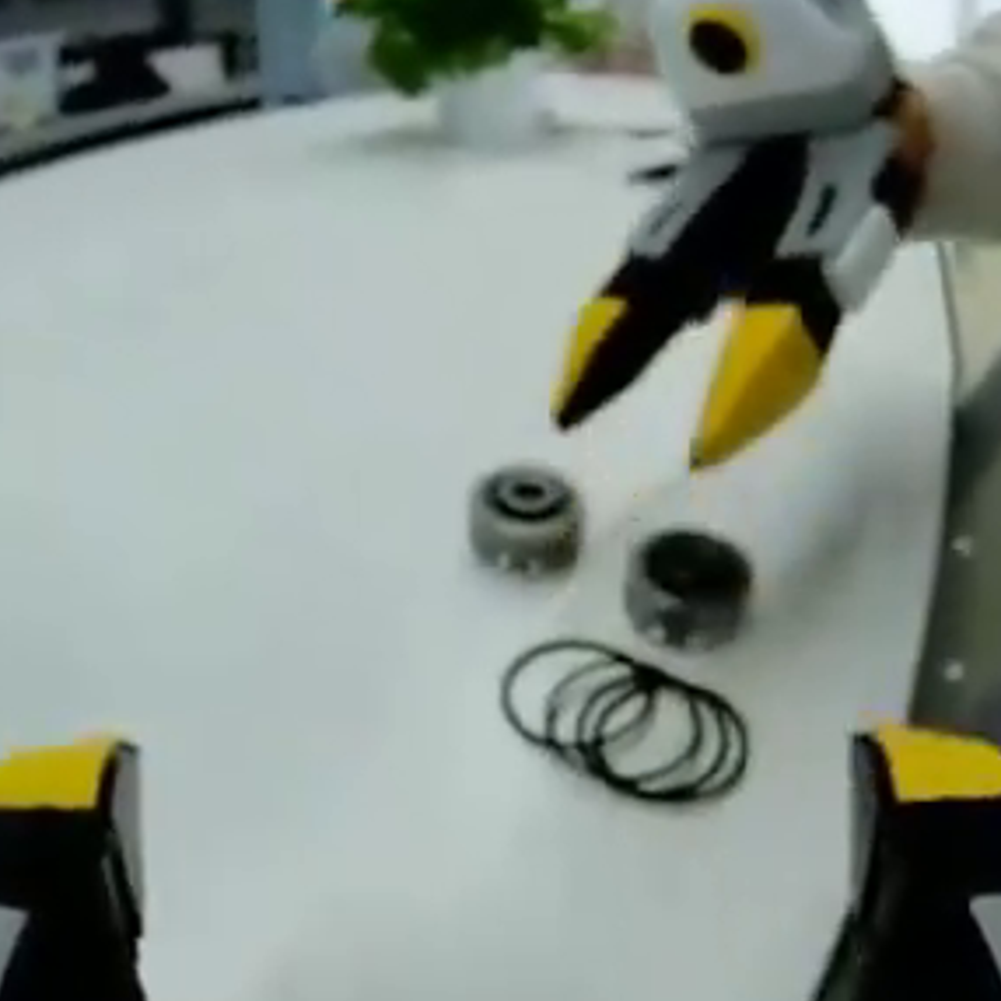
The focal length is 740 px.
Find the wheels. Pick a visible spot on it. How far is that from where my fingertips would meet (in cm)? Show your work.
Where the fingertips would meet: pixel (501, 749), depth ≈ 11.6 cm
Wheels: pixel (530, 519), depth ≈ 25.2 cm
Ahead = object depth − fingertip depth = 25.2 − 11.6 = 13.6 cm
Right of the fingertips ≈ 1.4 cm
Down from the fingertips ≈ -1.8 cm
Straight-line distance = √(ahead² + right² + down²) = √(13.6² + 1.4² + (-1.8)²) = 13.8 cm
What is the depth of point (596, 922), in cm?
14.3
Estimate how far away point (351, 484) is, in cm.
29.8
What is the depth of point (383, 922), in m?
0.144
